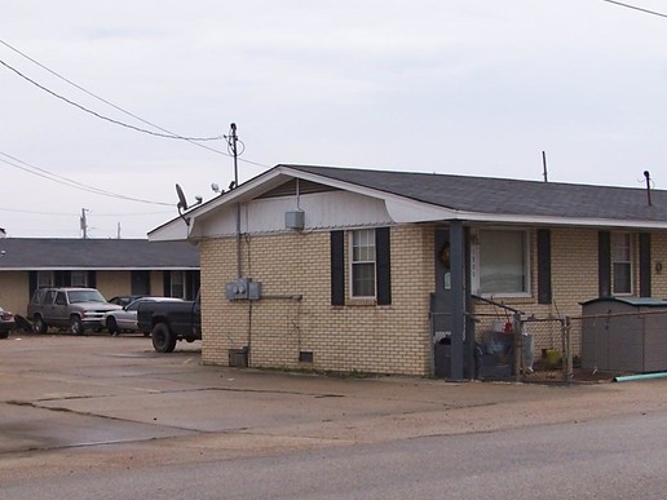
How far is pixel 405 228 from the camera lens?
22.9m

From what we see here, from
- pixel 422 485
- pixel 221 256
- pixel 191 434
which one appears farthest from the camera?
pixel 221 256

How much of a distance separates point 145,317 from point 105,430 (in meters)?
19.7

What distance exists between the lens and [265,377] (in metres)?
24.4

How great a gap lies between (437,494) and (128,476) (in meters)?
3.14

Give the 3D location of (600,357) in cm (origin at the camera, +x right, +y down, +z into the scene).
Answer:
(473, 191, 2293)

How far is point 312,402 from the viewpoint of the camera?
19.5 metres

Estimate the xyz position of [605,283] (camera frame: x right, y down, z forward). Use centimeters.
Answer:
(549, 69, 2624)

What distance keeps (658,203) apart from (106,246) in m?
31.3

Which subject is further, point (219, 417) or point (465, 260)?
point (465, 260)

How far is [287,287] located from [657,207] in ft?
29.1

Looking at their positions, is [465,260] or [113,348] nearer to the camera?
[465,260]

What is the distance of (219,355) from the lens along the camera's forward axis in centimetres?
2749

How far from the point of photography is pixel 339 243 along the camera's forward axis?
80.0 feet

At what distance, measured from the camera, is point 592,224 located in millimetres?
24203

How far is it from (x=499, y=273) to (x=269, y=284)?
4.85m

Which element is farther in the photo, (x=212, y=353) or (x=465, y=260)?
(x=212, y=353)

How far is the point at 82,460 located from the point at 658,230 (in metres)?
16.9

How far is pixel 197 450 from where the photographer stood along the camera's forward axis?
1408cm

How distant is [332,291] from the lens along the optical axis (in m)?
24.6

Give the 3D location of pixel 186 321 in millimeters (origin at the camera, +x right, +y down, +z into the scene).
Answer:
(-3889, 1882, 33605)

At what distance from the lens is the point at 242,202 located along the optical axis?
2663 cm

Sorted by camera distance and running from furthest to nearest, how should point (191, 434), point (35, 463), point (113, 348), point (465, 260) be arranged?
point (113, 348), point (465, 260), point (191, 434), point (35, 463)
